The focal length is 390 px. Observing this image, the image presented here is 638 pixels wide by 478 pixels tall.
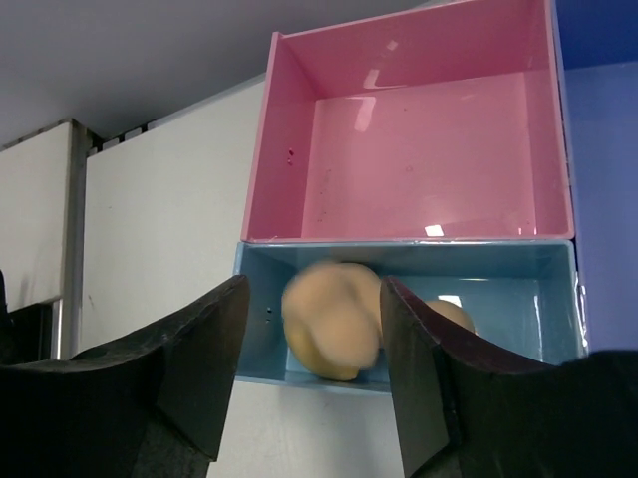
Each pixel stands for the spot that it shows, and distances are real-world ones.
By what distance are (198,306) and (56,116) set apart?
421 mm

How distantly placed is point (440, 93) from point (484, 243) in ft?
0.507

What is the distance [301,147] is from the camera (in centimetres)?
29.4

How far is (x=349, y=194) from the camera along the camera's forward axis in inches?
11.35

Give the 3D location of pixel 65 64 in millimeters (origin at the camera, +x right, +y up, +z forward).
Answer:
(-243, 159, 358)

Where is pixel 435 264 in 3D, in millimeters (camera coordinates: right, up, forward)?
(61, -16, 222)

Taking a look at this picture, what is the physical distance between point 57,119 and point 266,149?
312 mm

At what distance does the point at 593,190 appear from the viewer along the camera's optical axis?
237mm

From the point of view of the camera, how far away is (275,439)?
25.5 cm

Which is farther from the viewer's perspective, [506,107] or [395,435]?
[506,107]

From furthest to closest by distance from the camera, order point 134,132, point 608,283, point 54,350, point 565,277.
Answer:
1. point 134,132
2. point 54,350
3. point 608,283
4. point 565,277

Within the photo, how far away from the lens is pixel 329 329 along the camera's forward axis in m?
0.211

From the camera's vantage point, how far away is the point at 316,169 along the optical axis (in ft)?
0.998

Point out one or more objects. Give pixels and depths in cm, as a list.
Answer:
- peach sponge (334,319): 21.3 cm

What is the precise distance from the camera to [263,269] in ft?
0.773

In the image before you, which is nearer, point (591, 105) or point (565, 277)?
point (565, 277)

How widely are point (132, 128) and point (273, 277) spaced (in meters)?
0.300

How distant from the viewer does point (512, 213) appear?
24.8 cm
